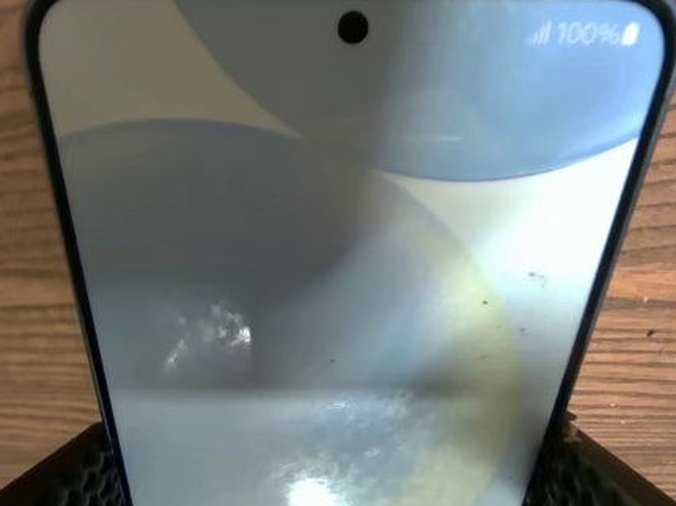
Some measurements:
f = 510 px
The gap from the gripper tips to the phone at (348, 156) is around 5.9 centimeters.
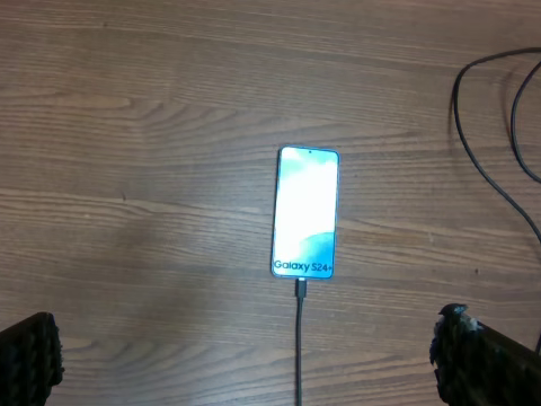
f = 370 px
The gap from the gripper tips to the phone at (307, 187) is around 36.7 centimeters.
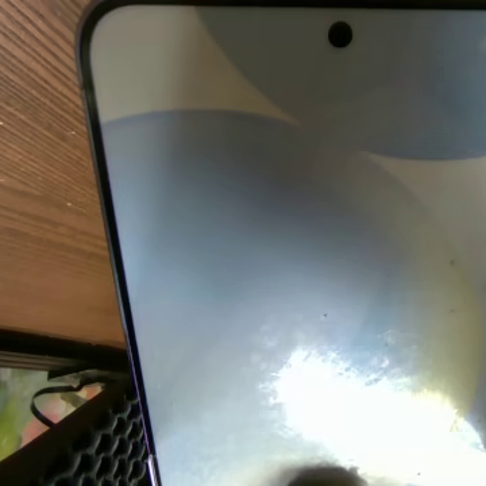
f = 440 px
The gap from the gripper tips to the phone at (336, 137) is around 5.8 centimeters.
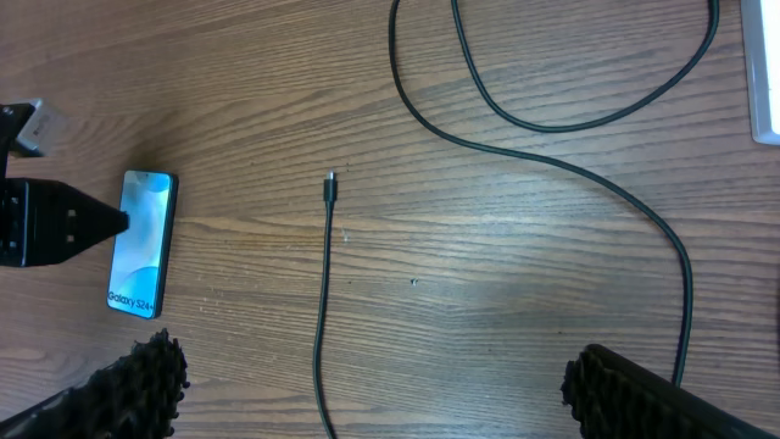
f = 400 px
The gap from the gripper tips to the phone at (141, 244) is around 42.4 centimeters.
